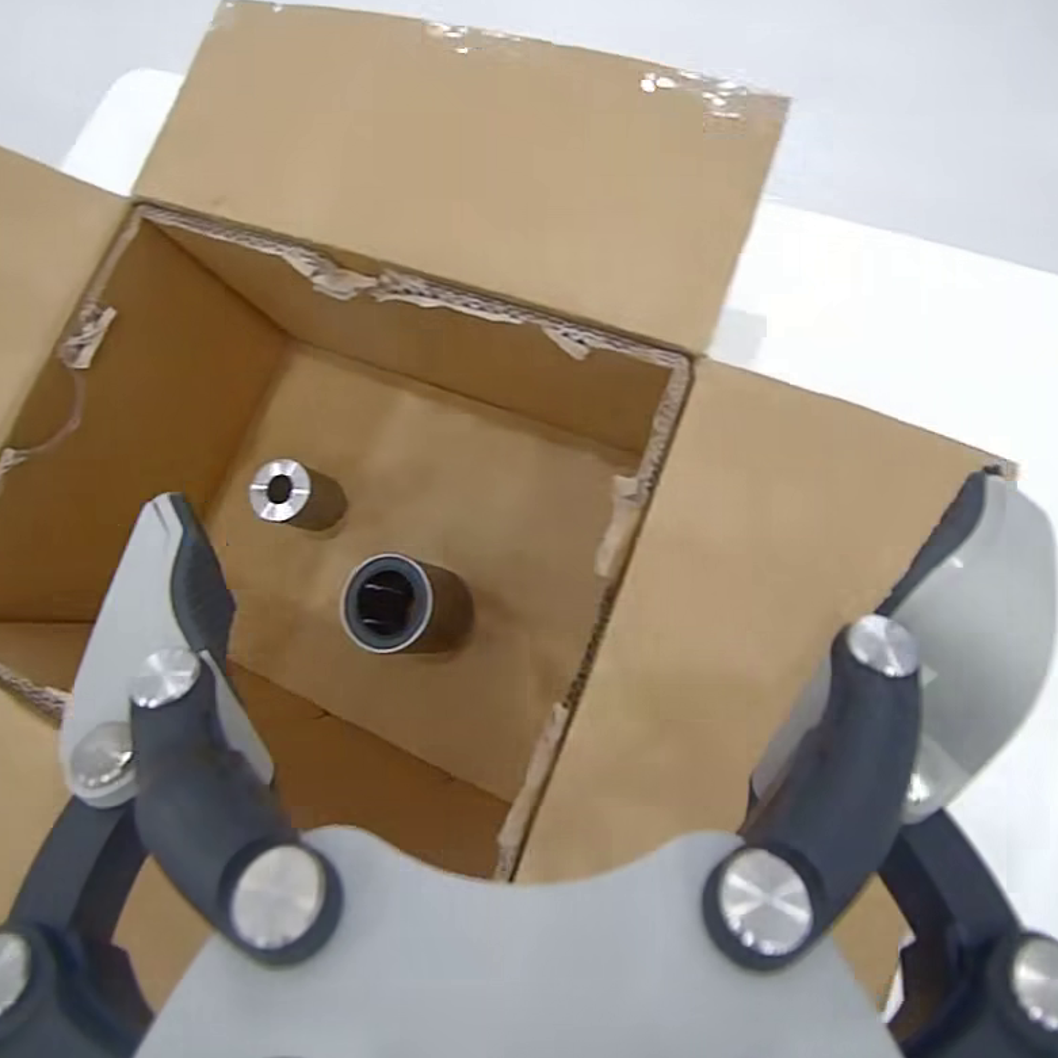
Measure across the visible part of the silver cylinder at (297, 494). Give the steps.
Physical size ≈ 5.9 cm
Opposite edges: (250, 484), (346, 506)
Apparent size = √((346 - 250)² + (506 - 484)²) = 98 px
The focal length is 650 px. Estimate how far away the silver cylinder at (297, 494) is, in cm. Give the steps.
Distance = focal length · physical size / apparent size = 650 · 5.9 / 98 = 39.1 cm
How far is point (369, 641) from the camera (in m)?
0.330
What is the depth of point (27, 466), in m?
0.315
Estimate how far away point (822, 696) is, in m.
0.077
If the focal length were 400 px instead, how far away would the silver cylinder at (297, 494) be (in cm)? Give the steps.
Distance = focal length · physical size / apparent size = 400 · 5.9 / 98 = 24.1 cm
